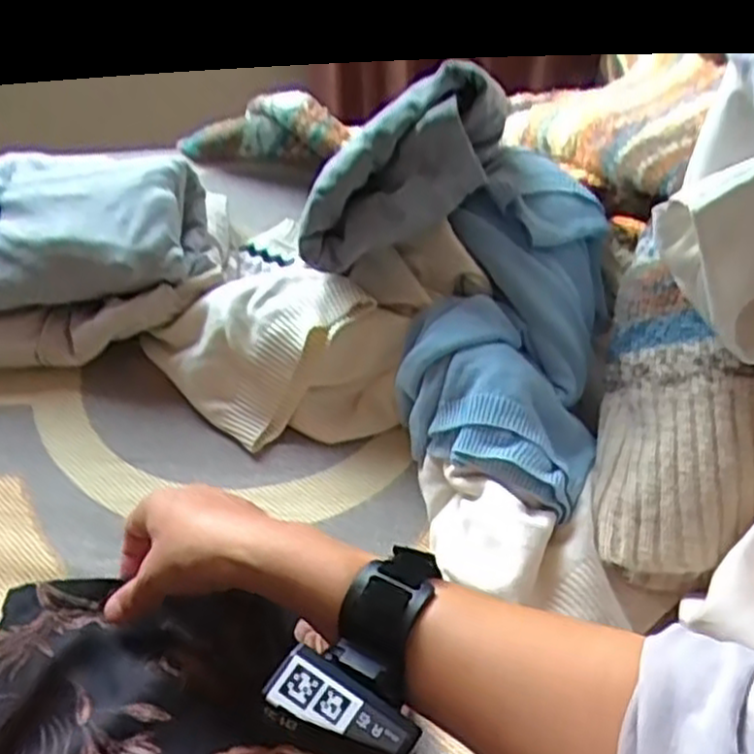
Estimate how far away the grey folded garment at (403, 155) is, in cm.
50.3
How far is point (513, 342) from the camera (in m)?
0.495
